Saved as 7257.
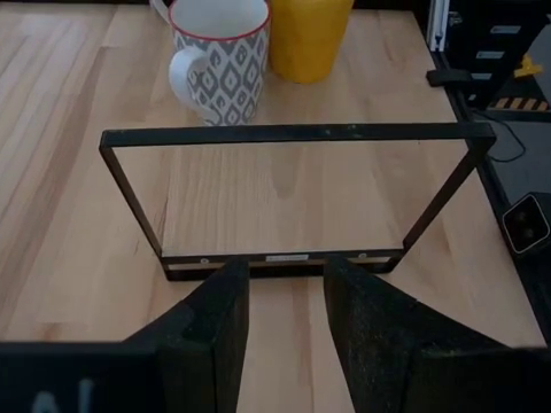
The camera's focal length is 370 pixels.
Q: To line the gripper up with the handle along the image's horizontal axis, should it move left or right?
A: Left.
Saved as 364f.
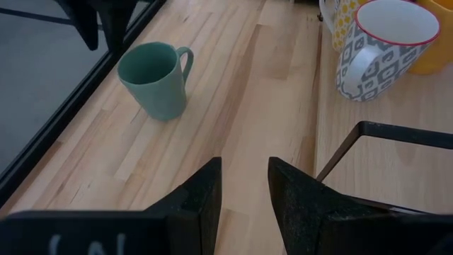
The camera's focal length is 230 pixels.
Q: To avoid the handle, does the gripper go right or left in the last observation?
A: Left.
